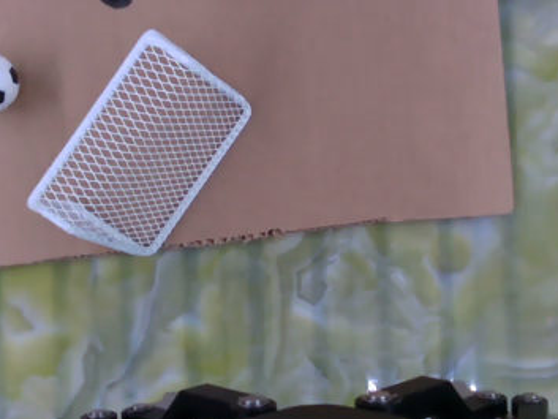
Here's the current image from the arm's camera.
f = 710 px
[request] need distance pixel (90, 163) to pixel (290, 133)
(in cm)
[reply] Around 11.9 cm.
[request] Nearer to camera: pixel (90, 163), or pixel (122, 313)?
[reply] Pixel (90, 163).
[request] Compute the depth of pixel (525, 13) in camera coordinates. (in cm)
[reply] Around 43.4 cm.
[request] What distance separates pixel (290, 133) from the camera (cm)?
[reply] Around 43.7 cm.
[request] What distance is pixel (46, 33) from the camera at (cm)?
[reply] Around 44.1 cm.
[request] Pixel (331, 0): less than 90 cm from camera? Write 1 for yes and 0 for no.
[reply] 1
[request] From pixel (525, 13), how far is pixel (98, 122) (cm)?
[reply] Around 26.4 cm.
